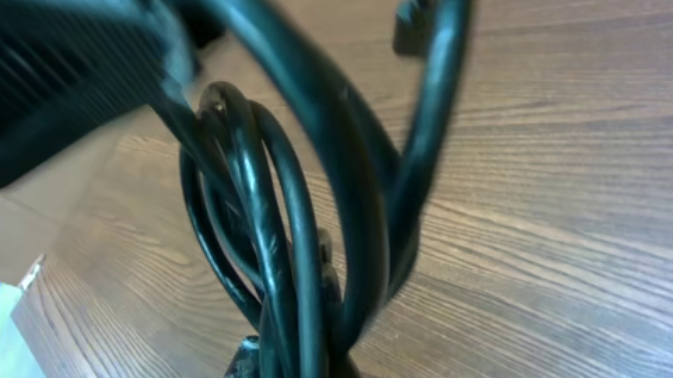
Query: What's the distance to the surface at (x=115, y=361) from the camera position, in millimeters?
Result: 593
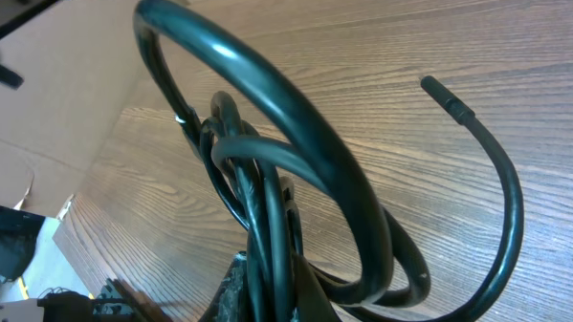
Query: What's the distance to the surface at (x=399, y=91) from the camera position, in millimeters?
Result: 418
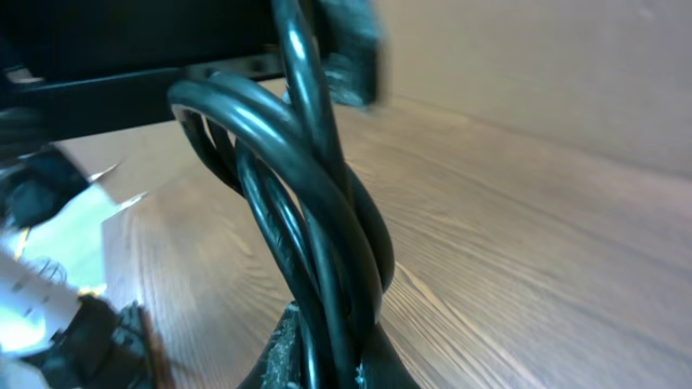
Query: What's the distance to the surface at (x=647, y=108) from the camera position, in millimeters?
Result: 487
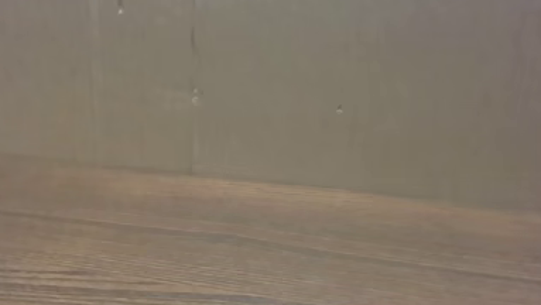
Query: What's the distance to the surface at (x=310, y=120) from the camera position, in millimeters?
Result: 612
